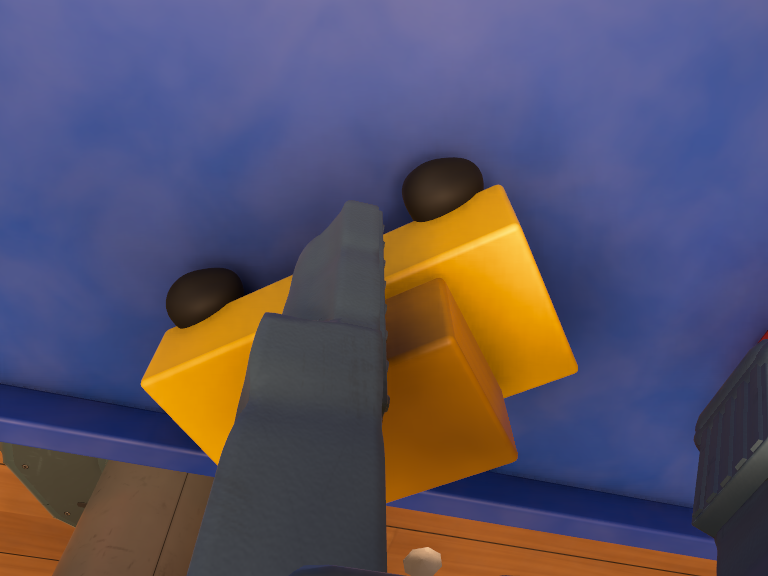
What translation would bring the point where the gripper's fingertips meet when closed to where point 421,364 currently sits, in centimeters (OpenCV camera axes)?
(1.3, 2.6, -0.5)

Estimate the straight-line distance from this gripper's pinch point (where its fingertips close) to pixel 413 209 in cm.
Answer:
4.0

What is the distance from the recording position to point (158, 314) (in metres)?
0.235

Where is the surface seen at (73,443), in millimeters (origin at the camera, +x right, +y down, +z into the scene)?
(-130, 65, 246)

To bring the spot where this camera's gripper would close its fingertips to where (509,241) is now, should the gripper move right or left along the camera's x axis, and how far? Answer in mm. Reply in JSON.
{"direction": "right", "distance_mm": 38}

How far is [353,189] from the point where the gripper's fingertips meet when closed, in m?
0.063

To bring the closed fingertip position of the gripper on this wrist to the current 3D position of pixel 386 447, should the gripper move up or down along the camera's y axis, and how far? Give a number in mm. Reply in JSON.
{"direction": "down", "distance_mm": 51}

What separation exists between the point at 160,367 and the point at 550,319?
12.5 centimetres

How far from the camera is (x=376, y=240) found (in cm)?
12.6

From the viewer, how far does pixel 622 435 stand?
27.5 cm

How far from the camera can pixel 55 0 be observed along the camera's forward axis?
17.3cm

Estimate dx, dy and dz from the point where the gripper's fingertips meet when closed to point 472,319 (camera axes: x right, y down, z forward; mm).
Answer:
(30, 16, 25)

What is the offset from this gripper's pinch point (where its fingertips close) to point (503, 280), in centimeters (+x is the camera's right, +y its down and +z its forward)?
(3.8, 0.4, 1.8)

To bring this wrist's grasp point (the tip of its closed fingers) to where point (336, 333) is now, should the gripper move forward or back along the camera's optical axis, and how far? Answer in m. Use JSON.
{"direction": "back", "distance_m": 0.058}

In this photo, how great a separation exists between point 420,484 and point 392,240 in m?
0.074

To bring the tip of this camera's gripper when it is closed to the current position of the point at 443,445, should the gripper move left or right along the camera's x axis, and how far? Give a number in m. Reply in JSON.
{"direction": "right", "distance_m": 0.020}

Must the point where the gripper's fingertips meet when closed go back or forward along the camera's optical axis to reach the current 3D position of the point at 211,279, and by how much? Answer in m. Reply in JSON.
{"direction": "forward", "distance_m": 0.056}

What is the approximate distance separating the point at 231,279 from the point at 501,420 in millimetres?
107

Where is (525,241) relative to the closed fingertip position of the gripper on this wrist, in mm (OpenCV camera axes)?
(43, -6, 12)

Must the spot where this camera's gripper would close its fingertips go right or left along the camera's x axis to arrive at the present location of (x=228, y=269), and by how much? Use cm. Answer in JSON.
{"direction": "left", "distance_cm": 5.3}
